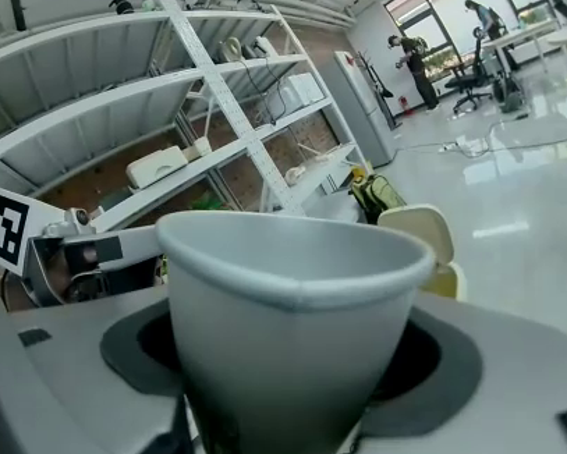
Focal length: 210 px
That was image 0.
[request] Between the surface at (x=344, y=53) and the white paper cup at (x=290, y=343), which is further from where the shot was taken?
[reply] surface at (x=344, y=53)
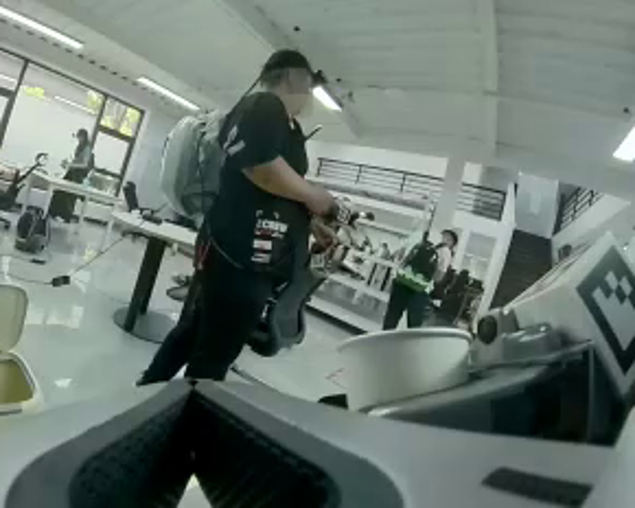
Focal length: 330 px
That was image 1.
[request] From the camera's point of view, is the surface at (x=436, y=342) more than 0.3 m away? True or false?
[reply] false
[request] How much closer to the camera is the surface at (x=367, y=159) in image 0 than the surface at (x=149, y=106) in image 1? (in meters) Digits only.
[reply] 1.94
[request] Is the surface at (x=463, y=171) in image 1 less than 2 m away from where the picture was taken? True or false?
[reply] false
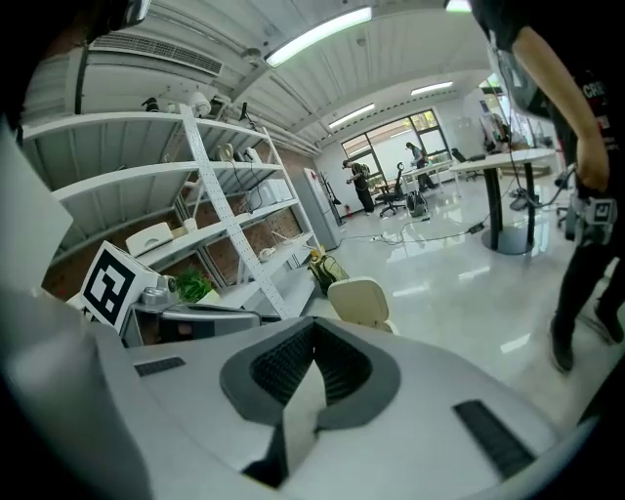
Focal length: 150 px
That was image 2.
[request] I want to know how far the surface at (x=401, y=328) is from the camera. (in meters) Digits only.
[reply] 0.77
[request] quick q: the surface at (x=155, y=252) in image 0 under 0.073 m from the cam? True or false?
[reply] false
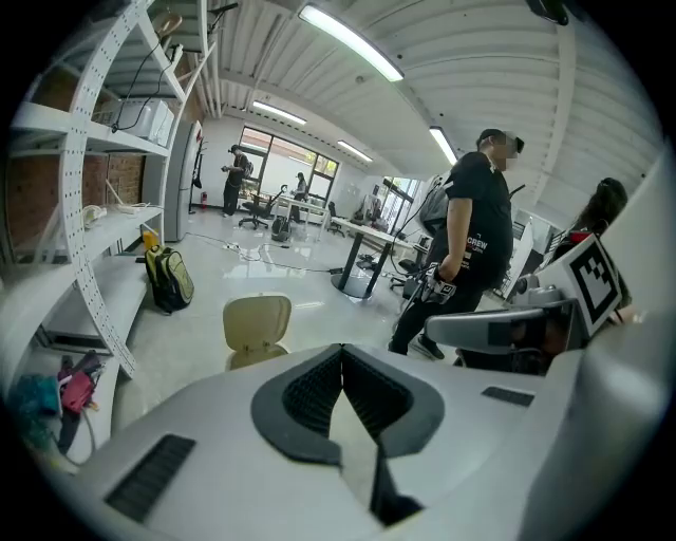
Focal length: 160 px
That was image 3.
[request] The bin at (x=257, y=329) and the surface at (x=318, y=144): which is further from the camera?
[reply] surface at (x=318, y=144)
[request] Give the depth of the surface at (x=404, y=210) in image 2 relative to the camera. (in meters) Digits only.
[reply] 2.90
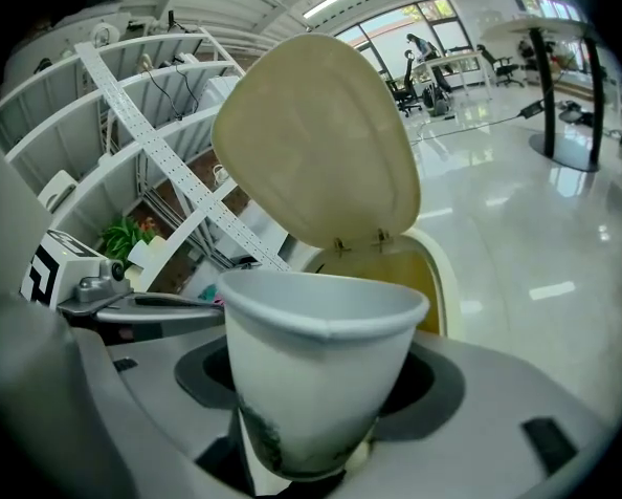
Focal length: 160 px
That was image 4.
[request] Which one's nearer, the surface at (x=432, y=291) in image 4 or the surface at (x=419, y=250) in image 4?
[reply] surface at (x=432, y=291) in image 4
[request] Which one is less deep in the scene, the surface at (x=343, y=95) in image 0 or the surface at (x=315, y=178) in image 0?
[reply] surface at (x=315, y=178) in image 0
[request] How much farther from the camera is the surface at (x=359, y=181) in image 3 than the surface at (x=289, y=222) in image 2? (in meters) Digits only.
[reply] 2.80
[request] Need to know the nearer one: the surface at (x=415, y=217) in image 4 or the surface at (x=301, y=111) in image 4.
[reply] surface at (x=301, y=111) in image 4
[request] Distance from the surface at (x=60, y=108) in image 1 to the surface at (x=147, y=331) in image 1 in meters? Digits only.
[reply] 4.04
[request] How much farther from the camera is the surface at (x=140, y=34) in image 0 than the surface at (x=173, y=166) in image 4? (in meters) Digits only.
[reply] 0.19
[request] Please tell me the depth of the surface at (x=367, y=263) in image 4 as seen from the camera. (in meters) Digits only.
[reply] 0.23
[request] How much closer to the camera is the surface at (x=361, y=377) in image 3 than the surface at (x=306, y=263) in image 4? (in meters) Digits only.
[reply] 0.18
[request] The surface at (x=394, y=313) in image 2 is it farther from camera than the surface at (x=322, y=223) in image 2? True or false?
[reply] false
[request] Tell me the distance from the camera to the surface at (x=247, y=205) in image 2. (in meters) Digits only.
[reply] 1.43
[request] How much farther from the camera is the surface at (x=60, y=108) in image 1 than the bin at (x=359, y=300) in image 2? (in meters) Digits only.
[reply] 3.09
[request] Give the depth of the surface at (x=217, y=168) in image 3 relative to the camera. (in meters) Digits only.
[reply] 3.18
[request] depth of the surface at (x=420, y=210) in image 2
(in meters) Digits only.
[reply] 2.18
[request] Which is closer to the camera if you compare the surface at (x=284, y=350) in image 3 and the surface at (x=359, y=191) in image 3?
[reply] surface at (x=284, y=350) in image 3
